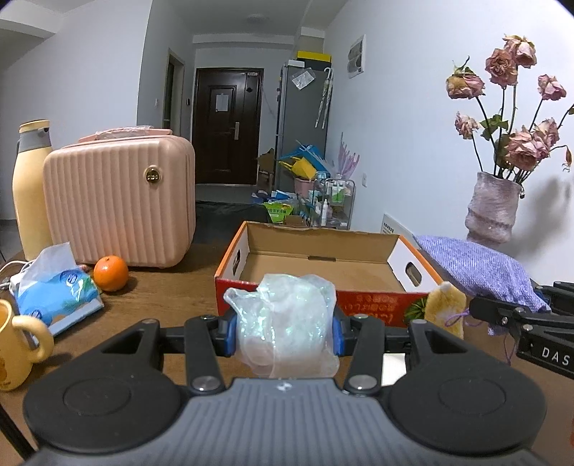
How far does the camera sit from the point at 245,88, in metres? Digits only.
=> 4.10
Looking at this photo, what's the depth of the point at 225,129, in metres? Digits only.
=> 4.35
Between the point at 476,77 and the point at 345,248, what's closest to the camera?
=> point at 476,77
What is the direct line distance between the point at 225,129 and the point at 344,148, in metres? Digits only.
=> 2.82
What is the distance between the camera and the point at 485,86, in metres? Digits only.
=> 0.64
The point at 344,148 is it farther from camera than the point at 218,167?
=> no
